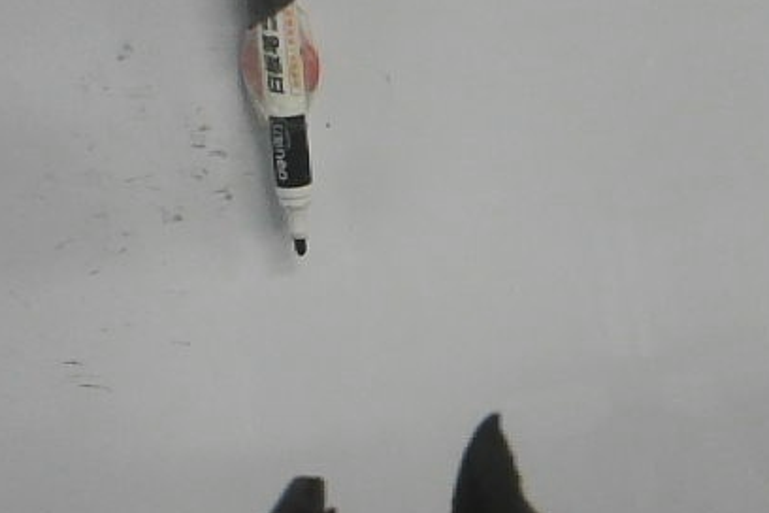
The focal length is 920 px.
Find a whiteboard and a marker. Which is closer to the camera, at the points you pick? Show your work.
Whiteboard: at (658, 200), depth ≈ 41.0 cm
Marker: at (278, 49), depth ≈ 33.8 cm
Depths: 33.8 < 41.0
Closer: marker
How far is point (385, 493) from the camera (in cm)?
45.3
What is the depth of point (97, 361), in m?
0.406
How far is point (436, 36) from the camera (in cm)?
37.0
